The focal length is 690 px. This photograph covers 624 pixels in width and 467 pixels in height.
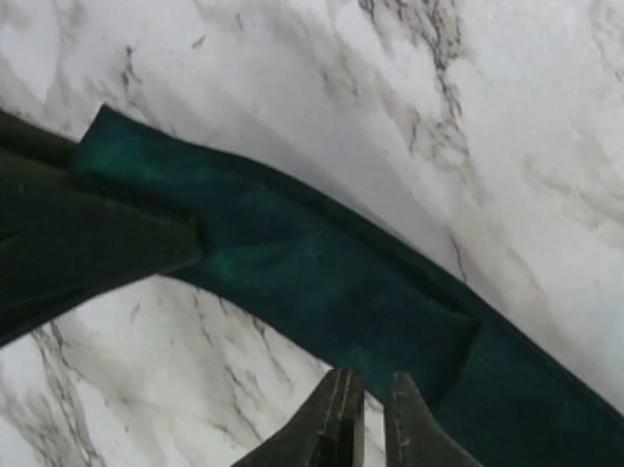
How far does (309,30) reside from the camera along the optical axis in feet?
0.72

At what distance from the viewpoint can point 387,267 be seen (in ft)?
0.61

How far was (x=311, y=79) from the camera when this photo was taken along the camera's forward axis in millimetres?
220

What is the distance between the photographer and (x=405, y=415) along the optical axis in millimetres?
108

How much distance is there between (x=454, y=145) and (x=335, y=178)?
0.04 m

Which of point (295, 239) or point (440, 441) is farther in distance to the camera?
point (295, 239)

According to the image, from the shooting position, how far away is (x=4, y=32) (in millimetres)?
318

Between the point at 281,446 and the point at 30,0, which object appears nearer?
the point at 281,446

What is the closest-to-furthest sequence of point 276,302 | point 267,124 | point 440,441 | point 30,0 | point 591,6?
point 440,441 → point 591,6 → point 276,302 → point 267,124 → point 30,0

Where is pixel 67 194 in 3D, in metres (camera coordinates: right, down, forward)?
(-0.053, -0.008, 0.157)

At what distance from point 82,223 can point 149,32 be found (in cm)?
12.3

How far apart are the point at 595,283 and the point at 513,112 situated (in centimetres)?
5.0

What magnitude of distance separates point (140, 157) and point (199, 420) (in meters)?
0.12

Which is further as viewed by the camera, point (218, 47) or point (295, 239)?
point (218, 47)

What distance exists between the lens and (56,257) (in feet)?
0.54

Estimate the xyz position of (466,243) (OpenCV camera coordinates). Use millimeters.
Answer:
(43, 3, 188)

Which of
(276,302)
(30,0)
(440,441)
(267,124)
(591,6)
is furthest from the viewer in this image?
(30,0)

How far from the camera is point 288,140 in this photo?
0.23 m

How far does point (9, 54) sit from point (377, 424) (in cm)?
22.8

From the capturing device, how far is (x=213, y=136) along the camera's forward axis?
9.66 inches

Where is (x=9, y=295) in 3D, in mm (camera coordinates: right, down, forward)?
(-70, 15, 167)

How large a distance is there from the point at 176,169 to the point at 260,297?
0.138 ft

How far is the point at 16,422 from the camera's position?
32.7cm
